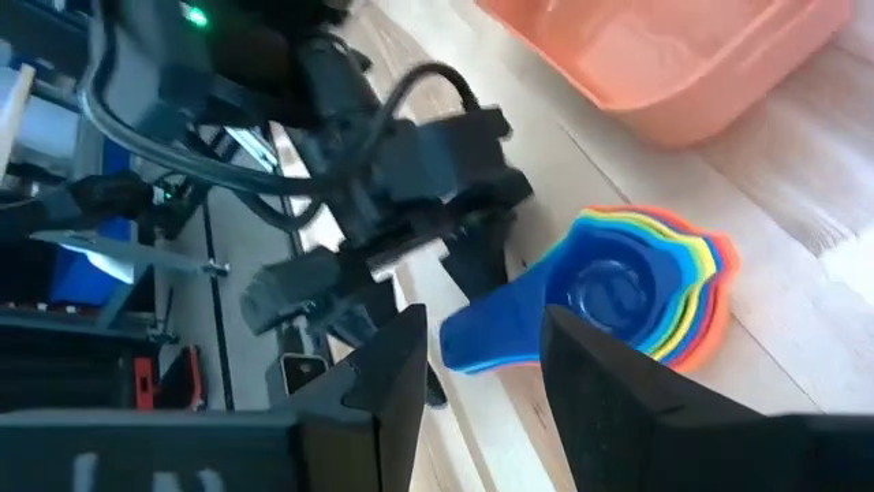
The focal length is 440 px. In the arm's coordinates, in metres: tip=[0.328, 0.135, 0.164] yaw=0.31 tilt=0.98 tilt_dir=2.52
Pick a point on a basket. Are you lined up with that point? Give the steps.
Basket: pixel (683, 55)
Where the gripper would land if lowered straight down: (685, 374)
Offset right in the picture: about 0.035 m
Offset up in the picture: about 0.187 m
Picture right, in the arm's axes = (cos(yaw), sin(yaw)) = (cos(0.31), sin(0.31)) = (0.952, 0.305)
Picture up, in the arm's axes = (-sin(yaw), cos(yaw)) = (-0.305, 0.952)
Move = offset right * picture right + offset up * picture up = 0.035 * (0.952, 0.305) + 0.187 * (-0.305, 0.952) = (-0.024, 0.189) m
Goal = tip + move = (0.328, 0.135) + (-0.024, 0.189) = (0.304, 0.324) m
Length of the move = sqrt((-0.024)^2 + 0.189^2) = 0.191 m
Lined up (within 0.02 m)? 0.191 >= 0.02, so no
